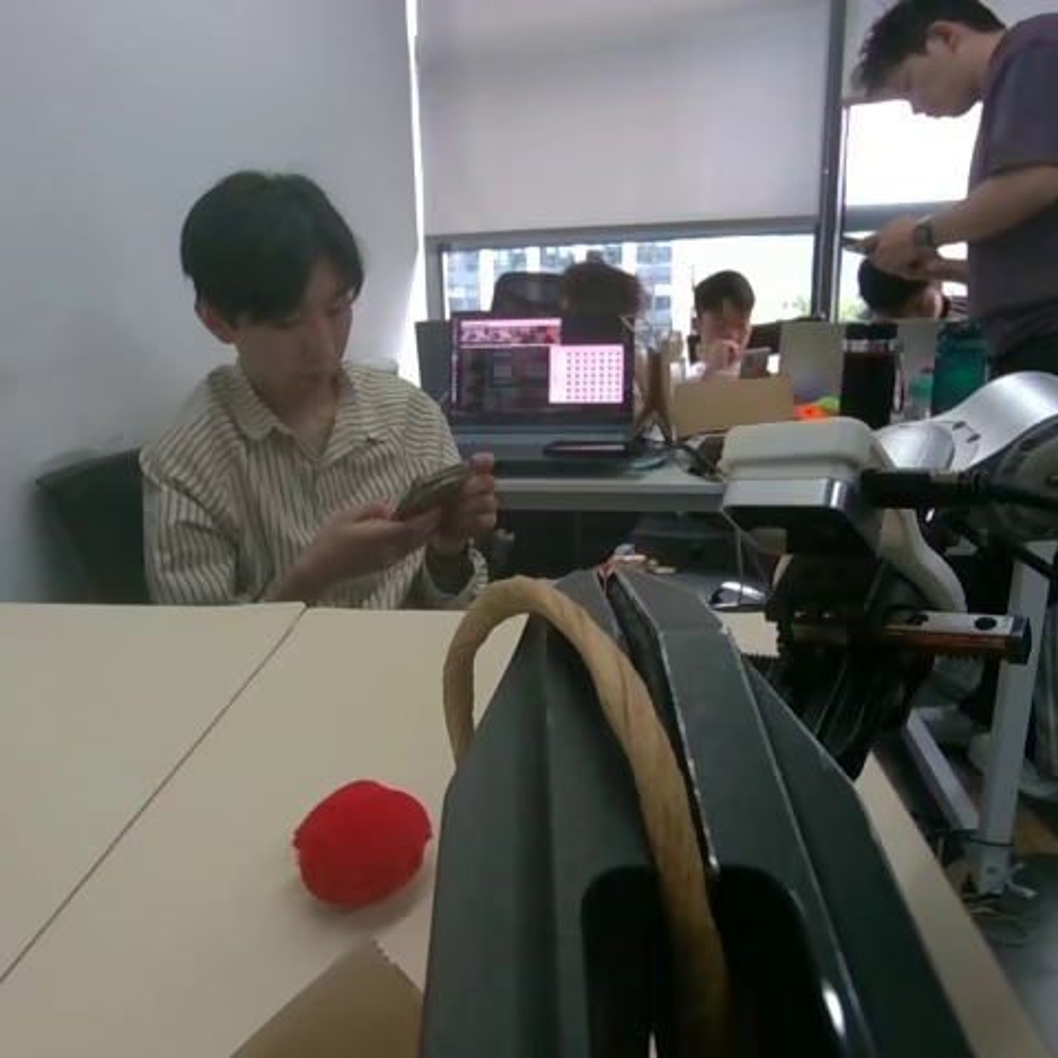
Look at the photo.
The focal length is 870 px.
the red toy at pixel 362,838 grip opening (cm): 6.5
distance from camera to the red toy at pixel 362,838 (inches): 16.3
